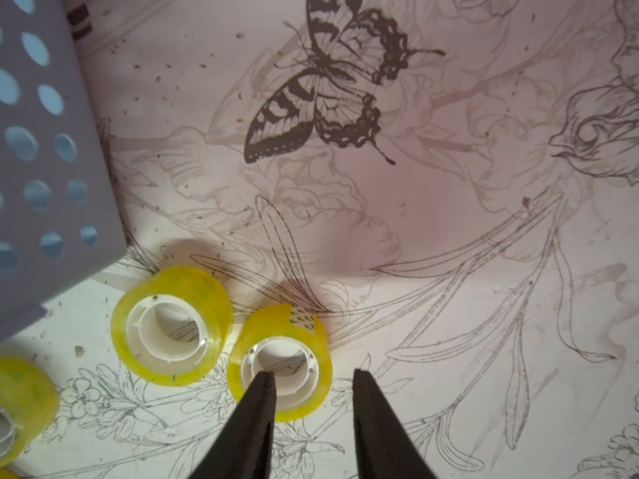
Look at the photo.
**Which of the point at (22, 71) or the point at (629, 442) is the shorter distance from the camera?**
point at (22, 71)

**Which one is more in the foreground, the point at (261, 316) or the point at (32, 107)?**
point at (32, 107)

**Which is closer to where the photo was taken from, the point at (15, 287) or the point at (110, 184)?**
point at (15, 287)

